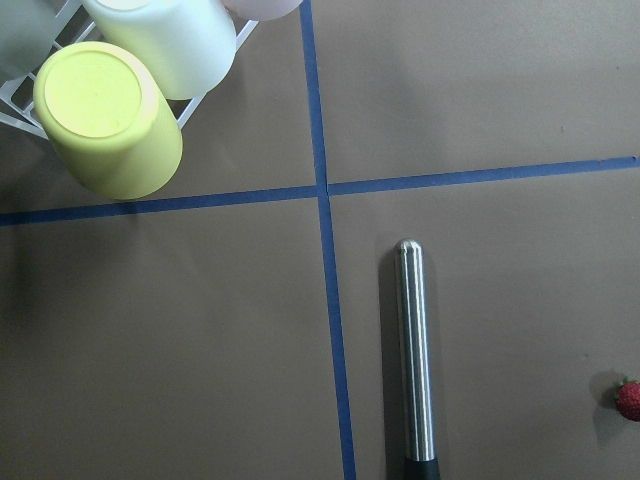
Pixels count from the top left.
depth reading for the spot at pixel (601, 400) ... 386 mm
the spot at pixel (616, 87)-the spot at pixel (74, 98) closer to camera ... the spot at pixel (74, 98)
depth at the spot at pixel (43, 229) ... 375 mm
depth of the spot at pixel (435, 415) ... 382 mm
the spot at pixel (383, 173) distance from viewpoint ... 383 mm
